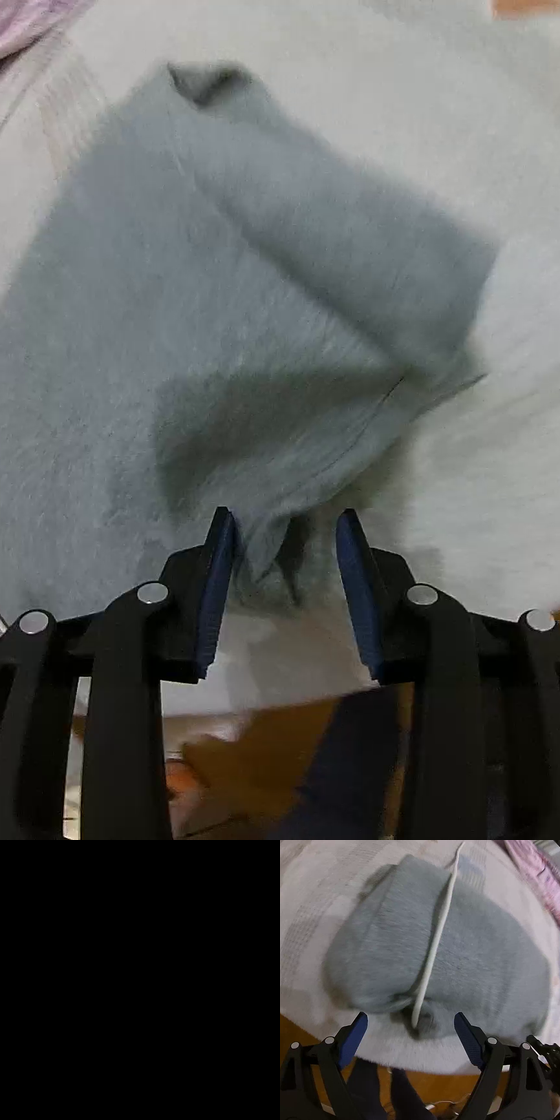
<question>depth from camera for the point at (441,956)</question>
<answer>Around 0.144 m.</answer>
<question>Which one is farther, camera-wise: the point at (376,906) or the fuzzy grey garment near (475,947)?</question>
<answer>The more distant is the fuzzy grey garment near (475,947).</answer>
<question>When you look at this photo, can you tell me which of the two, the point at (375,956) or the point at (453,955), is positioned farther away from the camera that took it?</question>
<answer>The point at (453,955) is the more distant one.</answer>
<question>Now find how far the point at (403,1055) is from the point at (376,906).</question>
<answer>Around 0.190 m, point to point.</answer>
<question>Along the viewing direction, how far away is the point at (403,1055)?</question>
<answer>The camera is 0.159 m from the point at (403,1055).</answer>
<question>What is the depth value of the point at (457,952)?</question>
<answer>It's roughly 0.151 m from the lens.</answer>
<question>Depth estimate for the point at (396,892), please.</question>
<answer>That's 0.129 m.</answer>
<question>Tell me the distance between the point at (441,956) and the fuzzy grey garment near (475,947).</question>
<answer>Roughly 0.056 m.</answer>
